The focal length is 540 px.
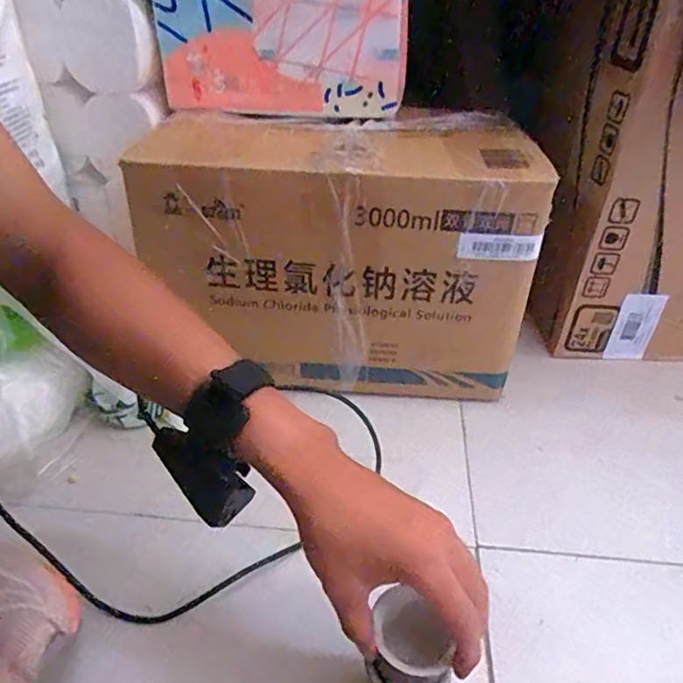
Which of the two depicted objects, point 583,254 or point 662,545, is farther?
point 583,254

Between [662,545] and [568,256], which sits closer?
[662,545]

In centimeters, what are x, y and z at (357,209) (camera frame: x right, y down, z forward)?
(1.5, -12.2, 50.4)

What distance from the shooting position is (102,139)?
2.076 feet

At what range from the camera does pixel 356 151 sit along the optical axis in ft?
1.744

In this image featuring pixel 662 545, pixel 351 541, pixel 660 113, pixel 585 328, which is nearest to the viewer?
pixel 351 541

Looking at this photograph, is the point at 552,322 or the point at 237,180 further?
the point at 552,322

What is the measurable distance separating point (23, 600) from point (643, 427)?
24.16 inches

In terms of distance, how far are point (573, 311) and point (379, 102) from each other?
13.65 inches

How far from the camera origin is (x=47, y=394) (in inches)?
20.44

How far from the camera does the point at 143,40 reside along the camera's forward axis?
0.588 meters

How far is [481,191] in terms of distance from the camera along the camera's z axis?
492 millimetres

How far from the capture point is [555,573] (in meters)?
0.461

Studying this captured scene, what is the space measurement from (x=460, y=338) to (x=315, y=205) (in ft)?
0.686

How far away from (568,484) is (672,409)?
19.7 centimetres

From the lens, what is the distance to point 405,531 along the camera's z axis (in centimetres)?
30.0

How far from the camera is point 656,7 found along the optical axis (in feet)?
1.583

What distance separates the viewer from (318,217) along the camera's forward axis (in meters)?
0.511

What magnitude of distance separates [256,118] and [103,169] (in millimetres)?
194

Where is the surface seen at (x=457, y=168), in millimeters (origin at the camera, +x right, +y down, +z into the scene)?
(107, -160, 503)

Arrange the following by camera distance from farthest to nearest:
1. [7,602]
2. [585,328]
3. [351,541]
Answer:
[585,328], [7,602], [351,541]

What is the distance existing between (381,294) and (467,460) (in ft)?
0.641

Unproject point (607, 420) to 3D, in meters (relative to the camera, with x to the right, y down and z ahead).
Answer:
(0.305, 0.091, 0.624)
